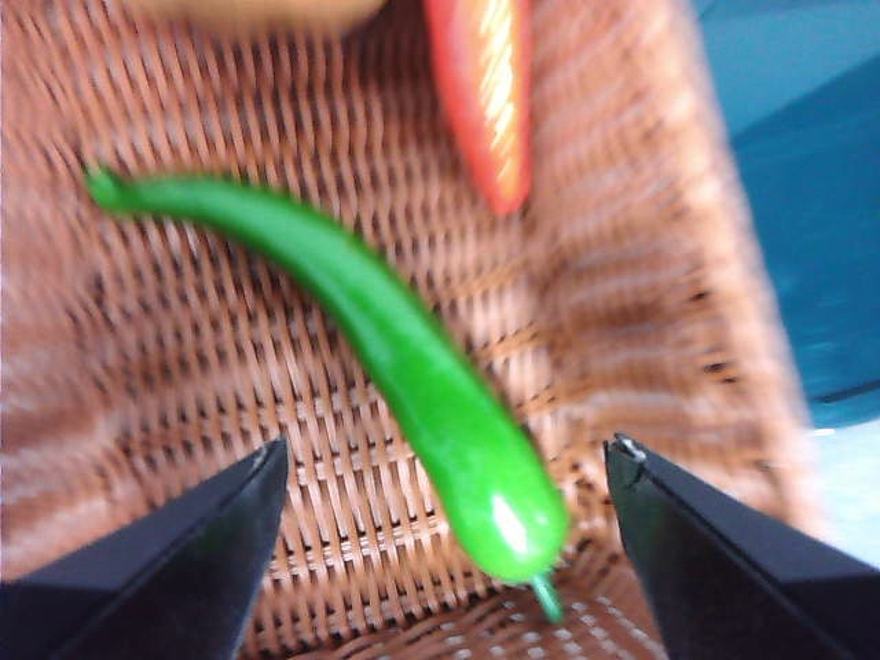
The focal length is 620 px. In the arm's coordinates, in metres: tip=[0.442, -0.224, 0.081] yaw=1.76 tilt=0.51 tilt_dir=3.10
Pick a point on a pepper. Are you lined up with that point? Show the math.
Pepper: pixel (400, 358)
Spot straight below the gripper: (435, 450)
Offset right in the image ≈ -0.009 m
Offset up in the image ≈ 0.024 m
Image right, in the arm's axes = (cos(yaw), sin(yaw)) = (cos(1.76), sin(1.76)) = (-0.188, 0.982)
Image up, in the arm's axes = (-sin(yaw), cos(yaw)) = (-0.982, -0.188)
Move = offset right × image right + offset up × image up = -0.009 × (-0.188, 0.982) + 0.024 × (-0.982, -0.188) = (-0.022, -0.013) m
Target = tip + move = (0.442, -0.224) + (-0.022, -0.013) = (0.420, -0.237) m
Length of the move = √((-0.022)² + (-0.013)²) = 0.026 m
Lined up (within 0.02 m)? 0.026 ≥ 0.02, so no
